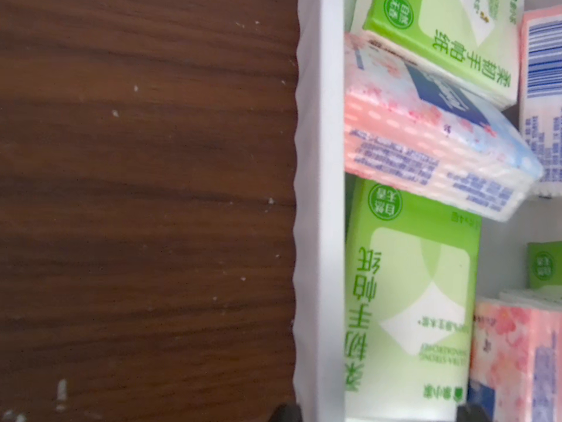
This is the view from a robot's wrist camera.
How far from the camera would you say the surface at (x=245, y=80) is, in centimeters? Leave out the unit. 15.4
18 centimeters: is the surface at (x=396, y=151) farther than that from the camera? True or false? False
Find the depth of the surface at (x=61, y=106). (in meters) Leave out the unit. 0.140
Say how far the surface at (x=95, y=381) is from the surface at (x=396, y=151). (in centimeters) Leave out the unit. 10.7
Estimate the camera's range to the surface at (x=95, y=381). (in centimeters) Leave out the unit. 13.5
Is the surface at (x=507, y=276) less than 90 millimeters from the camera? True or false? False
